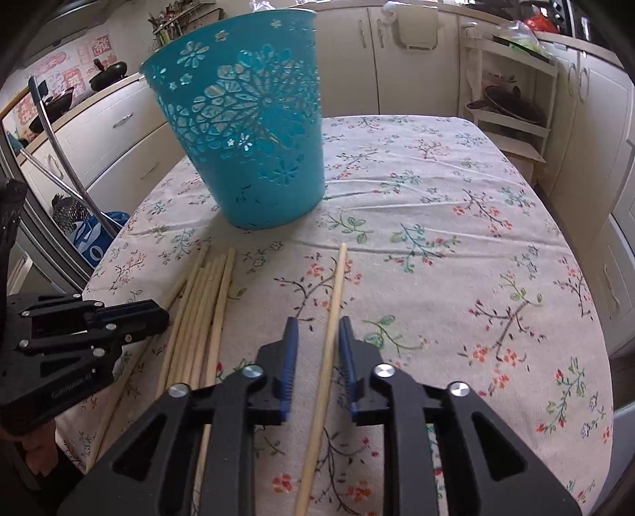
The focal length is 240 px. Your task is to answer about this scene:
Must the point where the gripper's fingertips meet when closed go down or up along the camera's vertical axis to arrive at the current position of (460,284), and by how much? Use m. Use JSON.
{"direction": "up", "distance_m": 0.025}

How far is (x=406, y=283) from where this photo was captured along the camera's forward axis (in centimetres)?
14.3

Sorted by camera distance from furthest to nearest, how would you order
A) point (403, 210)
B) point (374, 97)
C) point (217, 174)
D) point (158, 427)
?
point (374, 97) > point (403, 210) > point (217, 174) > point (158, 427)

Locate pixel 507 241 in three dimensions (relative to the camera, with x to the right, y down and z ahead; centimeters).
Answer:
(14.4, -1.9, 14.5)

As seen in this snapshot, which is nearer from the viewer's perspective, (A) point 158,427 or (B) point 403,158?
(A) point 158,427

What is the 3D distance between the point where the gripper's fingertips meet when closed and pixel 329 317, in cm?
1.2

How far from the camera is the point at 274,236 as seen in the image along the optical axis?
190 millimetres

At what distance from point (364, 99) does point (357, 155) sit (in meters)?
0.93

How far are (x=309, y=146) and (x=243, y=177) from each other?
5.4cm

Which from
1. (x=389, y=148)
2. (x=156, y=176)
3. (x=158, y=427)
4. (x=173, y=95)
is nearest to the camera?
(x=158, y=427)

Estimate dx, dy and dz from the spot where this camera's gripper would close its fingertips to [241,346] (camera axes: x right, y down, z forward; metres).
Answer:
(-0.047, 0.011, 0.005)

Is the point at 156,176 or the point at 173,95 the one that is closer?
the point at 173,95

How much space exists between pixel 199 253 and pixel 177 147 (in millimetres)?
1406

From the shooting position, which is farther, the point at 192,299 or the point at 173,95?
the point at 192,299

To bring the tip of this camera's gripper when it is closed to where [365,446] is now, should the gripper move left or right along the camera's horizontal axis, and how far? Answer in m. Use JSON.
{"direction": "right", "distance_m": 0.020}

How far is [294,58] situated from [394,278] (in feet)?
0.50

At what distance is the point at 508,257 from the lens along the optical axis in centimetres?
13.7

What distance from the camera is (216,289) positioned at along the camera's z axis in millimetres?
166

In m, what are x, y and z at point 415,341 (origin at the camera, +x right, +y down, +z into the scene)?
(0.051, 0.040, 0.119)

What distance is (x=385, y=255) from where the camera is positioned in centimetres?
15.9

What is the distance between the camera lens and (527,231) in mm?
146

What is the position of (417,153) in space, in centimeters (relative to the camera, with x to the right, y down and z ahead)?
(11.1, -12.6, 23.9)

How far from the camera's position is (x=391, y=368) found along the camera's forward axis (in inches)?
3.10

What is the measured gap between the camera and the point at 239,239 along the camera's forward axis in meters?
0.20

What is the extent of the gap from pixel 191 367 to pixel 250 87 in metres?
0.17

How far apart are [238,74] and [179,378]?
7.16 inches

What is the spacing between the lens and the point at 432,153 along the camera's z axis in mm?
235
